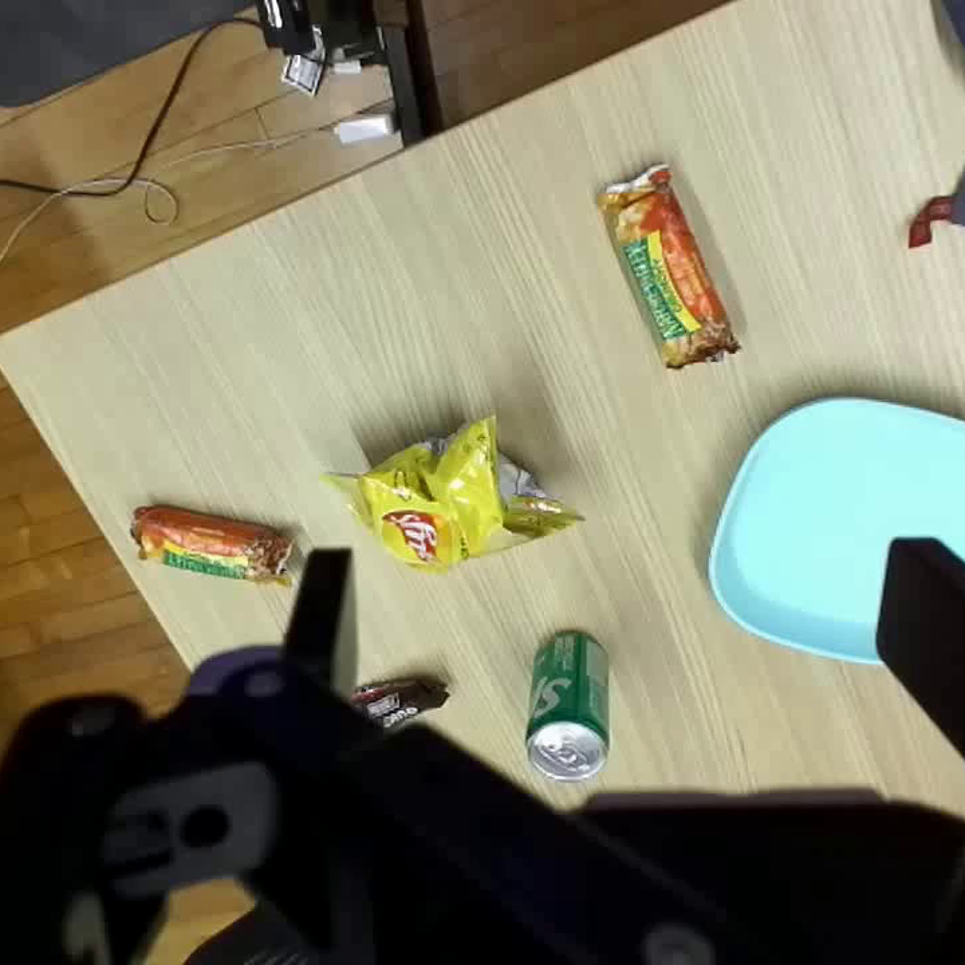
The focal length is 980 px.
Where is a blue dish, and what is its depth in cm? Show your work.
Pixel: (863, 473)
Edges: (837, 657), (910, 408)
Size in the image = √((910 - 837)² + (657 - 408)²) = 259 px
Real size ≈ 18.3 cm
Distance = focal length × real size / size in the image = 980 × 18.3 / 259 = 69.2 cm
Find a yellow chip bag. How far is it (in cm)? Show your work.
Pixel: (446, 500)
Edges: (431, 440), (473, 556)
Size in the image = √((473 - 431)² + (556 - 440)²) = 123 px
Real size ≈ 8.3 cm
Distance = focal length × real size / size in the image = 980 × 8.3 / 123 = 66.1 cm
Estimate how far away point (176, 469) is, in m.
0.741
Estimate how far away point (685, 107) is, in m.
0.571
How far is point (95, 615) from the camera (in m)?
1.763
